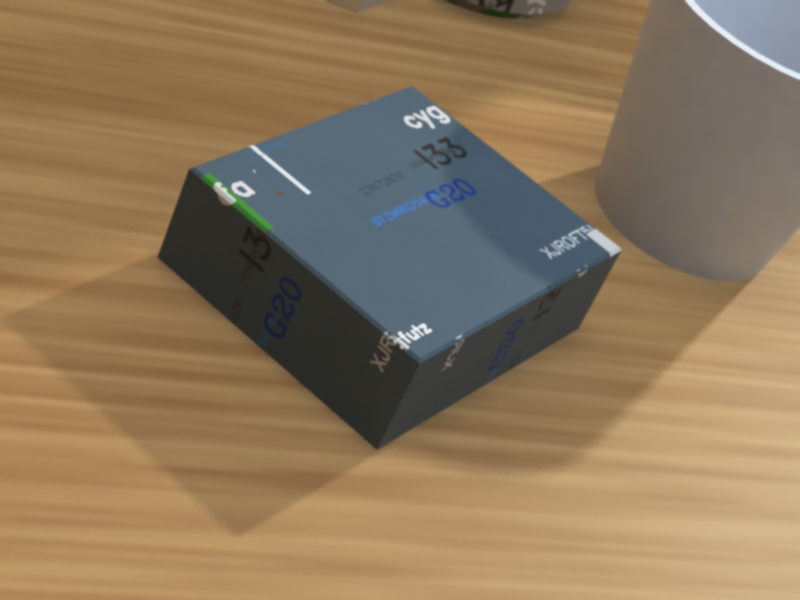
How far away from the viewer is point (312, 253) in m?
0.43

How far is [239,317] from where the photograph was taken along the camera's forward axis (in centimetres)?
44.8

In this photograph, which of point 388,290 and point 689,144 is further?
point 689,144

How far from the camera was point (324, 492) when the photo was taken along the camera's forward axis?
418 mm

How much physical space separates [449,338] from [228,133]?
11.8 cm

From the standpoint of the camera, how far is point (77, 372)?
41.9cm

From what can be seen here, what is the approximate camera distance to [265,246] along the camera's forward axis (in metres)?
0.43

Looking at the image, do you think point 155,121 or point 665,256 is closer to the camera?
point 155,121

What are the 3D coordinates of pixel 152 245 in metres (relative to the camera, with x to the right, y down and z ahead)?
(-0.062, -0.014, 0.463)

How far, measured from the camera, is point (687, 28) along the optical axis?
1.642ft

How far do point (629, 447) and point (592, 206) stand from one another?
105mm

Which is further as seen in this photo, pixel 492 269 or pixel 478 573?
pixel 492 269

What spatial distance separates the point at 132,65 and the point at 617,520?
7.48 inches

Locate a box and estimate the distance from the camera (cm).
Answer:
(386, 259), 44.2 cm

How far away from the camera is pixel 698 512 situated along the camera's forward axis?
46.0 cm

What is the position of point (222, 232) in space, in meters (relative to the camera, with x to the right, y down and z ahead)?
(-0.042, -0.016, 0.442)

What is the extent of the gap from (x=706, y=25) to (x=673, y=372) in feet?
0.31

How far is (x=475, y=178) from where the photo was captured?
48.3cm
